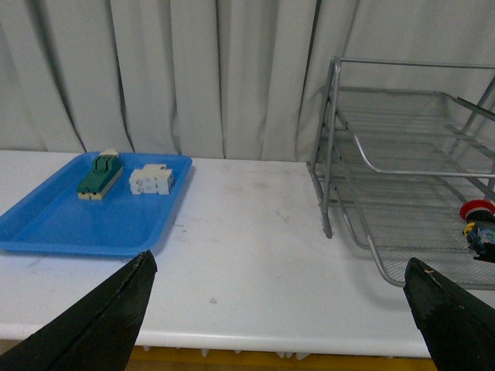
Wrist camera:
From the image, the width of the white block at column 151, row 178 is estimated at 8 cm.
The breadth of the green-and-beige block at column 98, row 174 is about 6 cm.
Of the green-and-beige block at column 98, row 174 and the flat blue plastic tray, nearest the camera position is the flat blue plastic tray.
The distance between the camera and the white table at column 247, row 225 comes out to 54 cm.
